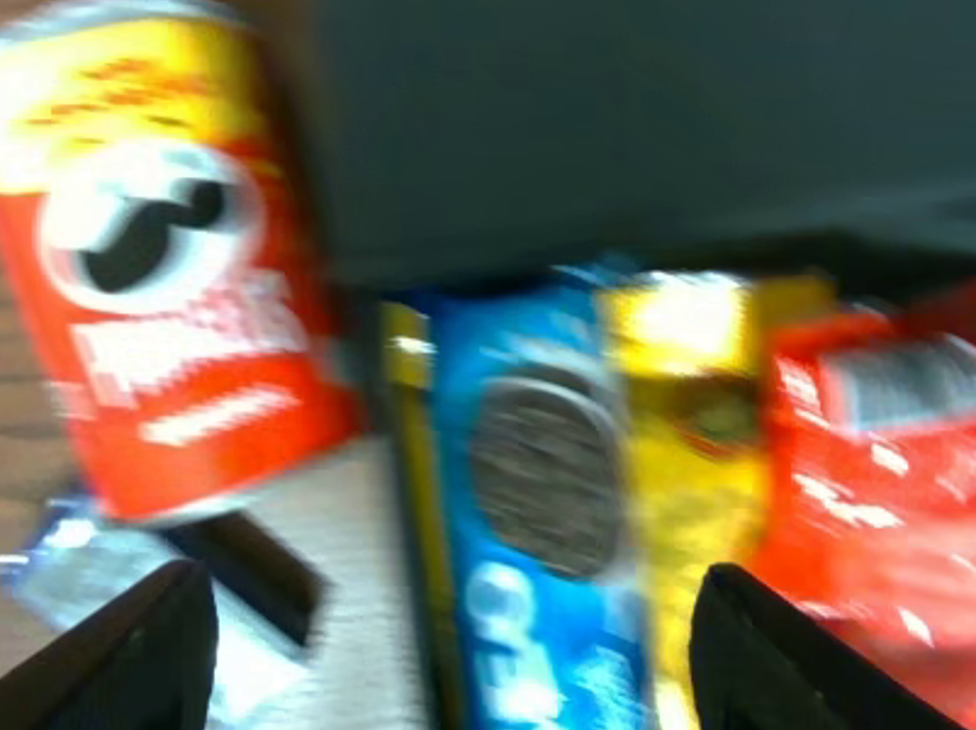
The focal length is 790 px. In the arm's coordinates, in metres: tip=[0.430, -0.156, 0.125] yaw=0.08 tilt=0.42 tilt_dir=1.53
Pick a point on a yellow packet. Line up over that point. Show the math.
Yellow packet: pixel (692, 319)
Where the gripper would land: (422, 463)
Offset right in the picture ≈ 0.071 m
Offset up in the picture ≈ 0.030 m
Picture right, in the arm's axes = (cos(yaw), sin(yaw)) = (cos(0.08), sin(0.08)) = (0.997, 0.080)
Picture up, in the arm's axes = (-sin(yaw), cos(yaw)) = (-0.080, 0.997)
Move = offset right × picture right + offset up × picture up = 0.071 × (0.997, 0.080) + 0.030 × (-0.080, 0.997) = (0.068, 0.036) m
Target = tip + move = (0.430, -0.156) + (0.068, 0.036) = (0.498, -0.120) m
Distance to move = √(0.068² + 0.036²) = 0.077 m
Lined up already (within 0.02 m)? 0.077 ≥ 0.02, so no
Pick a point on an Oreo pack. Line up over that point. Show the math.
Oreo pack: pixel (502, 383)
Where the gripper would land: (422, 463)
Offset right in the picture ≈ 0.016 m
Offset up in the picture ≈ 0.018 m
Picture right, in the arm's axes = (cos(yaw), sin(yaw)) = (cos(0.08), sin(0.08)) = (0.997, 0.080)
Picture up, in the arm's axes = (-sin(yaw), cos(yaw)) = (-0.080, 0.997)
Move = offset right × picture right + offset up × picture up = 0.016 × (0.997, 0.080) + 0.018 × (-0.080, 0.997) = (0.015, 0.019) m
Target = tip + move = (0.430, -0.156) + (0.015, 0.019) = (0.445, -0.137) m
Distance to move = √(0.015² + 0.019²) = 0.024 m
Lined up already (within 0.02 m)? 0.024 ≥ 0.02, so no
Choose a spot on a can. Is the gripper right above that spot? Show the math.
Can: pixel (130, 176)
Where the gripper would land: (422, 463)
Offset right in the picture ≈ -0.057 m
Offset up in the picture ≈ 0.059 m
Picture right, in the arm's axes = (cos(yaw), sin(yaw)) = (cos(0.08), sin(0.08)) = (0.997, 0.080)
Picture up, in the arm's axes = (-sin(yaw), cos(yaw)) = (-0.080, 0.997)
Move = offset right × picture right + offset up × picture up = -0.057 × (0.997, 0.080) + 0.059 × (-0.080, 0.997) = (-0.062, 0.054) m
Target = tip + move = (0.430, -0.156) + (-0.062, 0.054) = (0.368, -0.102) m
Distance to move = √((-0.062)² + 0.054²) = 0.082 m
Lined up (within 0.02 m)? 0.082 ≥ 0.02, so no
